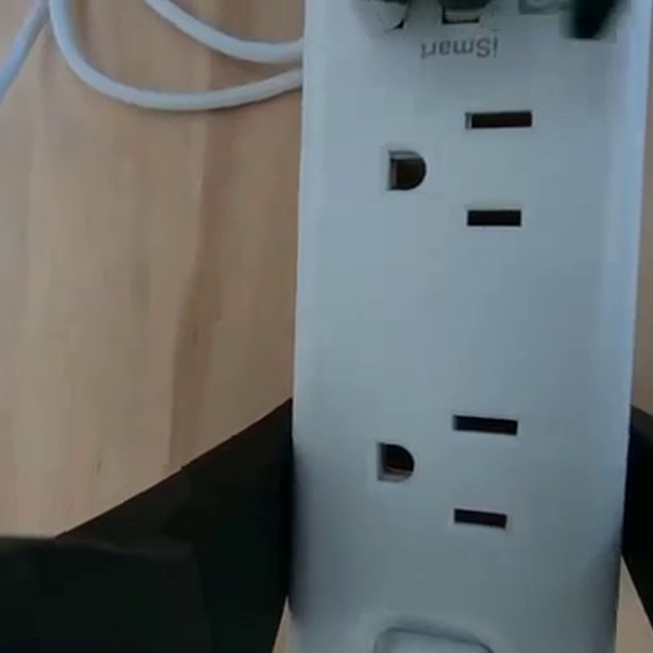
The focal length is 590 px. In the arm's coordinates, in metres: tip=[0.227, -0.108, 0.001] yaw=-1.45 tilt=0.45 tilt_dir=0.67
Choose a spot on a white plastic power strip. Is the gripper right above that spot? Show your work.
White plastic power strip: at (467, 300)
Going straight down, the gripper lands at: (444, 435)
Gap right in the image ~ 0.009 m
Gap up in the image ~ 0.022 m
Image right, in the arm's axes = (cos(yaw), sin(yaw)) = (cos(-1.45), sin(-1.45)) = (0.121, -0.993)
Image up, in the arm's axes = (-sin(yaw), cos(yaw)) = (0.993, 0.121)
Move = gap right * image right + gap up * image up = 0.009 * (0.121, -0.993) + 0.022 * (0.993, 0.121) = (0.023, -0.006) m
Goal = tip + move = (0.227, -0.108) + (0.023, -0.006) = (0.250, -0.114) m
Distance to move = sqrt(0.023**2 + (-0.006)**2) = 0.024 m
Lined up (within 0.02 m)? 0.024 >= 0.02, so no
